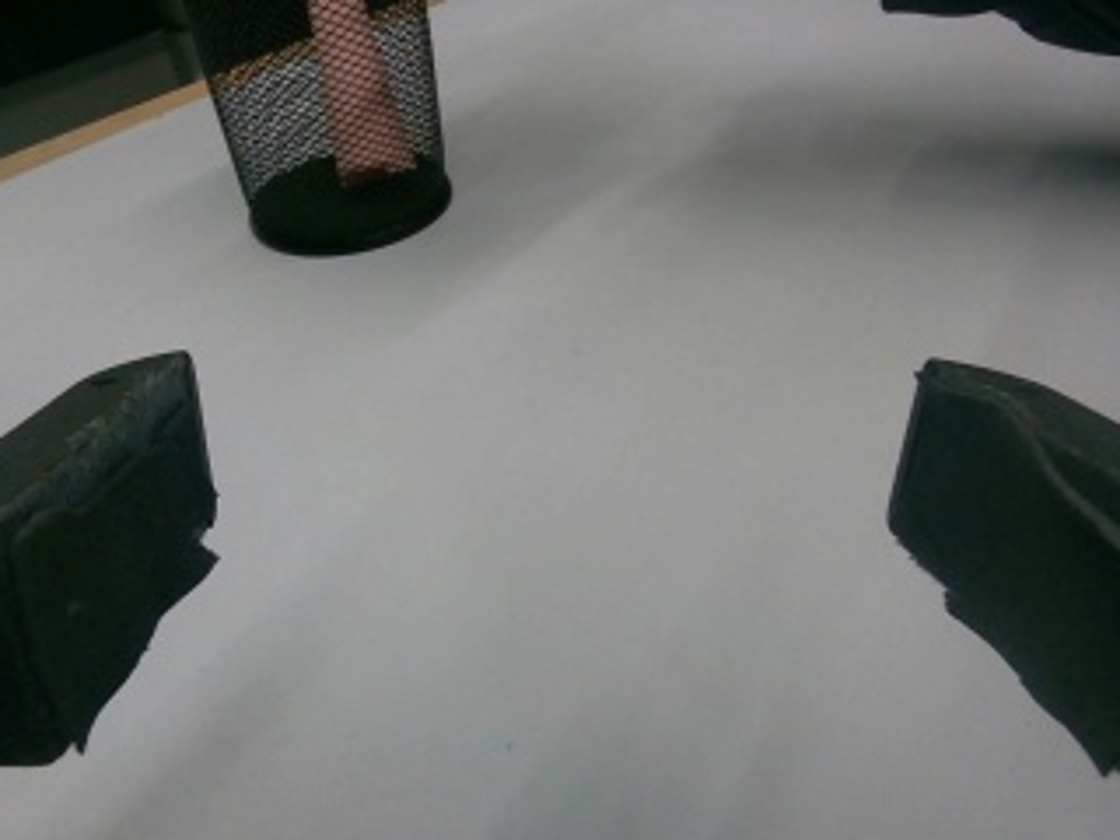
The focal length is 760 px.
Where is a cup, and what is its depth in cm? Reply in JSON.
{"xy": [281, 120], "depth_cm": 26.2}
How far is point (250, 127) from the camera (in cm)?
26.6
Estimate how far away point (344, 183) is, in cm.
28.3
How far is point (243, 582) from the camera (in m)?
0.175
